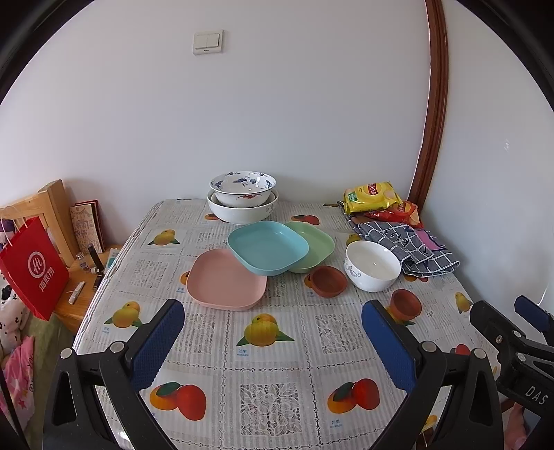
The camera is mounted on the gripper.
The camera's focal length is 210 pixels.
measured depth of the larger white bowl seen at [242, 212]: 50.2 centimetres
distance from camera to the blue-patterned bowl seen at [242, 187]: 63.2 centimetres
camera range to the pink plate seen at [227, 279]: 38.9 centimetres
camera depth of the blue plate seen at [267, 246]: 43.8 centimetres
